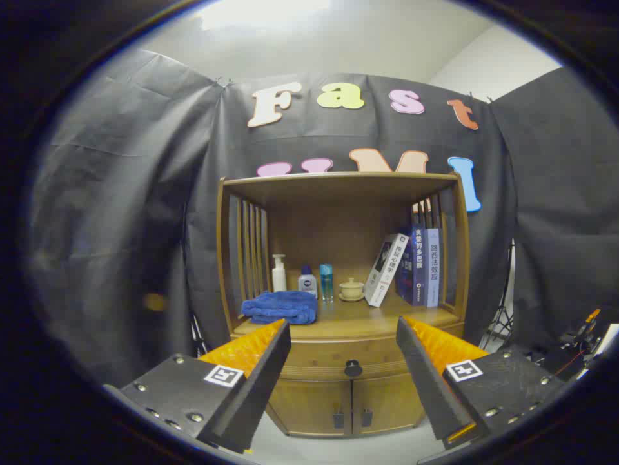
Q1. Could you estimate how far the worktop located at (351, 320) is from the camera? Tell me briefly.
A1. 47.9 centimeters, roughly.

Q2. Next: depth of point (212, 320) minus depth of point (315, 395). Tell me briefly.
A2. 38.7 centimeters farther.

Q3. Estimate how far from the lens the closed drawer located at (338, 361) is. Tell me briefly.
A3. 37.0 centimeters or so.

Q4. Estimate how far from the lens point (240, 183) is. Tell me briefly.
A4. Looks like 45.0 centimeters.

Q5. If I'm looking through this camera, how far away is point (215, 256)? Tell me briefly.
A5. Roughly 78.6 centimeters.

